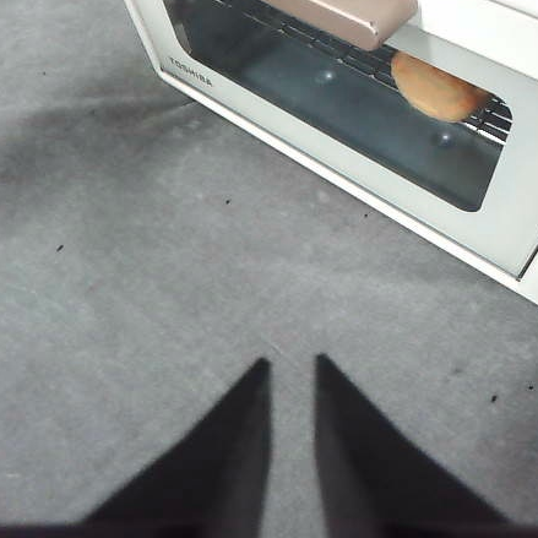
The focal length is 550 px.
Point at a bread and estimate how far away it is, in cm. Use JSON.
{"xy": [445, 97], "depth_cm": 27.5}
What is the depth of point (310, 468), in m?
0.31
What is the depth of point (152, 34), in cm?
39.7
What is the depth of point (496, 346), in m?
0.33
